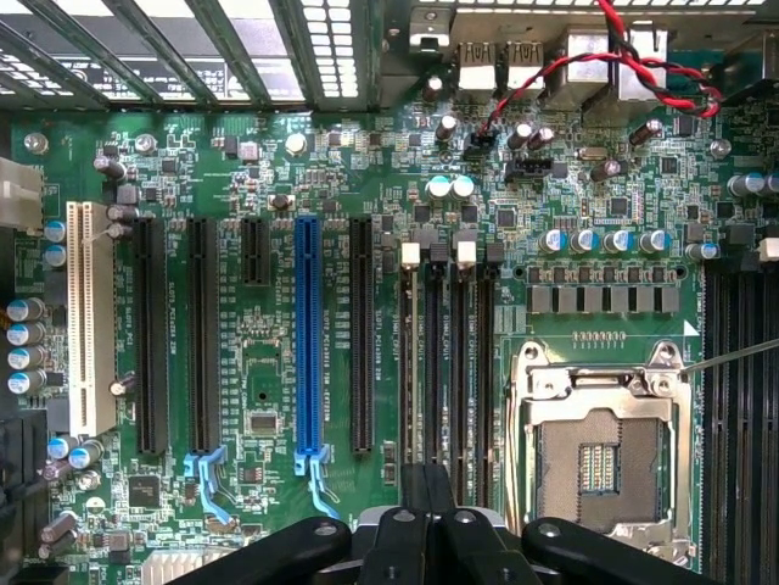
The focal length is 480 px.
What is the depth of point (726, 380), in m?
0.19
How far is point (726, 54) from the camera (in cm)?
18.0
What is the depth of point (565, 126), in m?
0.19
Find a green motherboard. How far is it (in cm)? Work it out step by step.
Pixel: (415, 347)
Edge pixels: (391, 113), (400, 492)
Size in pixels = √((400 - 391)² + (492 - 113)²) = 379 px
Real size ≈ 15.1 cm
Depth = focal length · real size / size in pixels = 480 · 15.1 / 379 = 19.1 cm
